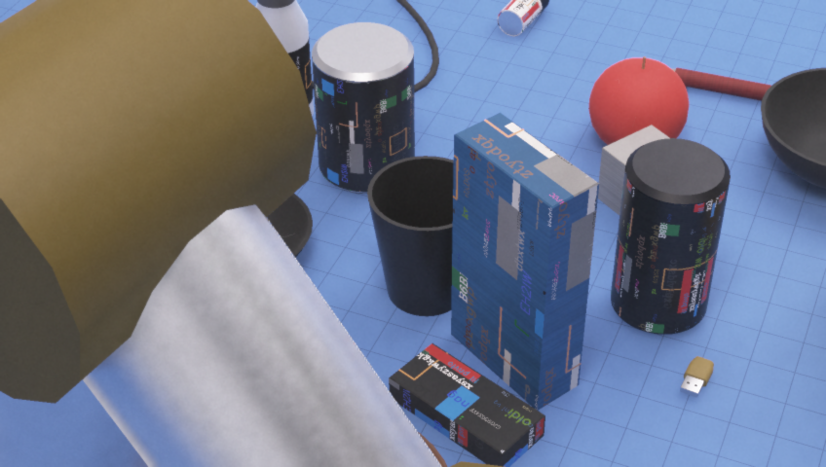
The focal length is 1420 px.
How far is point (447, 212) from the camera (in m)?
0.985
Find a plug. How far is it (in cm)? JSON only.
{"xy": [696, 376], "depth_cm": 92.1}
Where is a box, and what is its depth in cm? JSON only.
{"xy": [467, 407], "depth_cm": 88.6}
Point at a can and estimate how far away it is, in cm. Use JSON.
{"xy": [668, 234], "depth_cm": 89.8}
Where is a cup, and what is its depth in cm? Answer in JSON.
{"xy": [414, 248], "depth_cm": 92.4}
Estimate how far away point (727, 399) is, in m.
0.917
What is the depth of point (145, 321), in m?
0.457
